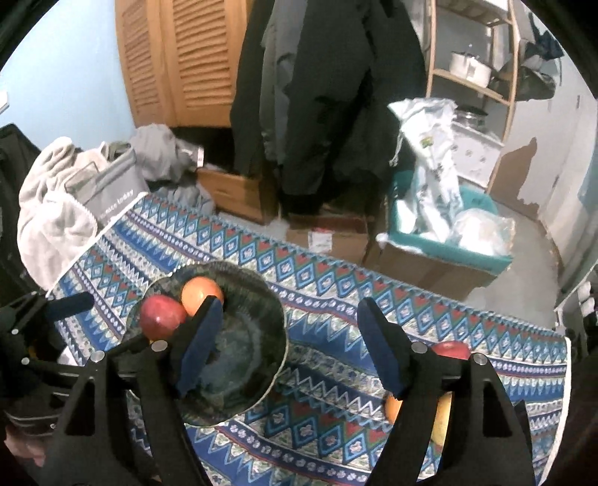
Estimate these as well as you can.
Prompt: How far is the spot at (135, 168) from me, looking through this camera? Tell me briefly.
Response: The spot at (135, 168) lies at roughly 508 millimeters from the camera.

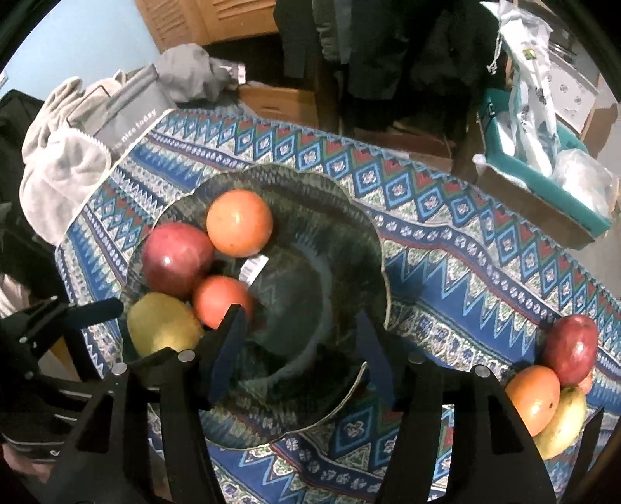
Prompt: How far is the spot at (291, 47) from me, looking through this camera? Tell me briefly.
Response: The spot at (291, 47) lies at roughly 393 millimeters from the camera.

